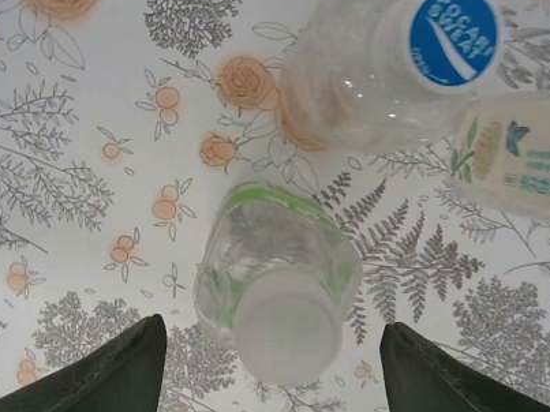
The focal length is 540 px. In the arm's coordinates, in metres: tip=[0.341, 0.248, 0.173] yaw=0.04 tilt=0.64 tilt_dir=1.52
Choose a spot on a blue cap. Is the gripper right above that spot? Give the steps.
Blue cap: at (452, 34)
Where the gripper would land: (271, 321)
Error right in the image ≈ 0.047 m
Error up in the image ≈ 0.077 m
Image right, in the arm's axes = (cos(yaw), sin(yaw)) = (cos(0.04), sin(0.04)) = (0.999, 0.040)
Image up, in the arm's axes = (-sin(yaw), cos(yaw)) = (-0.040, 0.999)
Move = error right × image right + error up × image up = 0.047 × (0.999, 0.040) + 0.077 × (-0.040, 0.999) = (0.044, 0.079) m
Goal = tip + move = (0.341, 0.248) + (0.044, 0.079) = (0.385, 0.327) m
Length of the move = √(0.044² + 0.079²) = 0.090 m
Lined up (within 0.02 m)? 0.090 ≥ 0.02, so no
